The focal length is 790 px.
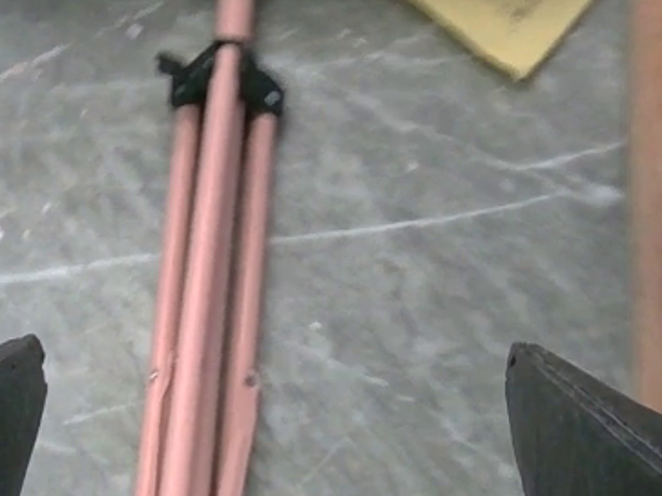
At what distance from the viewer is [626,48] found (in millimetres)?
491

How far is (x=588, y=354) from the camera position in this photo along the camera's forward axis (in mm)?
418

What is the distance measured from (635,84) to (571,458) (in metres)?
0.403

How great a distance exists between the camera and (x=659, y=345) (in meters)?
0.412

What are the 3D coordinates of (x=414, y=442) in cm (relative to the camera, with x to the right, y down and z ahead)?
(4.1, 9.6, 39.1)

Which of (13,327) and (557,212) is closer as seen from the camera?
(13,327)

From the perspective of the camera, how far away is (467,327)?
41.6cm

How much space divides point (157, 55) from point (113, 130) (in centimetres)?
4.9

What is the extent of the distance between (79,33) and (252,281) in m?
0.182

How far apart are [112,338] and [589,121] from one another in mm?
297

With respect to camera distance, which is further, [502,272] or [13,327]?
[502,272]

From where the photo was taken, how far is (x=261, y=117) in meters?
0.426

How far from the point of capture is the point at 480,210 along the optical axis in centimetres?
44.1

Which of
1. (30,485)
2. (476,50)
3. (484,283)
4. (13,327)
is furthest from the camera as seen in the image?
(476,50)

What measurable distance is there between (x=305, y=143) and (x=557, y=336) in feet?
0.562

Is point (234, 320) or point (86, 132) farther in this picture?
point (86, 132)

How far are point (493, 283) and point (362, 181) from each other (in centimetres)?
9.0

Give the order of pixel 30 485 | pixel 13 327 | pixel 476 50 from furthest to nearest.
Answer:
pixel 476 50, pixel 13 327, pixel 30 485

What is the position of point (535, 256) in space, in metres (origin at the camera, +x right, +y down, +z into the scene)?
(0.110, 0.005, 0.435)

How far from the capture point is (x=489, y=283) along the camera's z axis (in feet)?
1.397

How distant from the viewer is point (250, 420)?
0.372 metres

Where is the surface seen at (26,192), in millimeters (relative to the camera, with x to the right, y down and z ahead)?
(-161, -29, 412)

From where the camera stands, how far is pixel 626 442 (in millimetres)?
95
